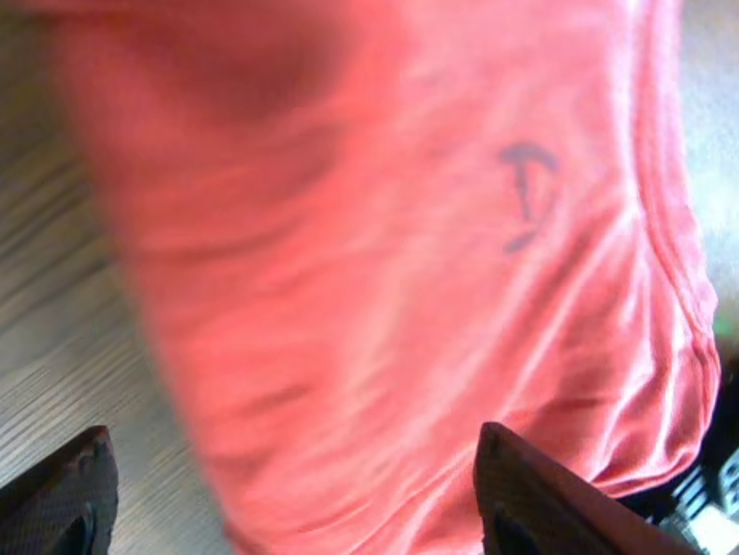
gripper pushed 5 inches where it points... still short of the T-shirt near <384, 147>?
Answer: No.
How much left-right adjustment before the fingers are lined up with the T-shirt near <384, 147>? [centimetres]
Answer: Something like 2.2 centimetres right.
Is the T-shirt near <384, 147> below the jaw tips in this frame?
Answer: No.
